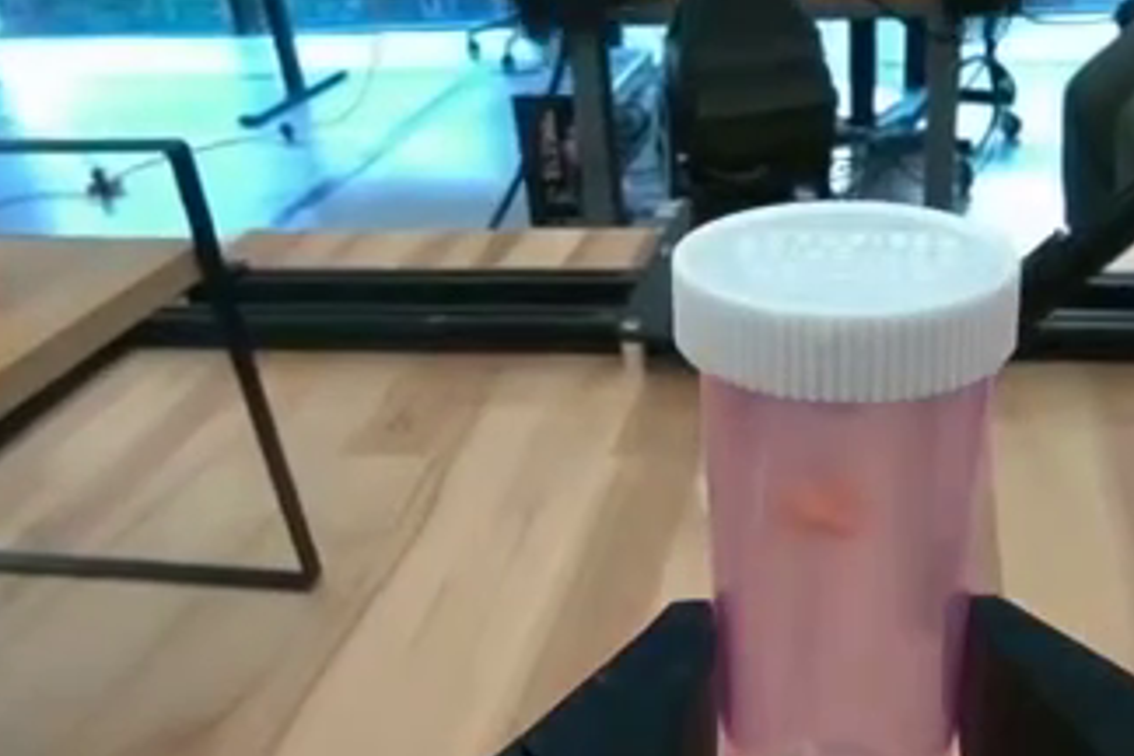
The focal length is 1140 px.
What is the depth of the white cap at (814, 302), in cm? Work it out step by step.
Real span ≈ 2.6 cm
Endpoints: (673, 302), (1016, 302)
Apparent span = 1016 - 673 = 343 px
Depth = focal length · real span / apparent span = 1140 · 2.6 / 343 = 8.6 cm
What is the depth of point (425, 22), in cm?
403.2
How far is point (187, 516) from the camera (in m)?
0.509
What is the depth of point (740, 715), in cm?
10.3
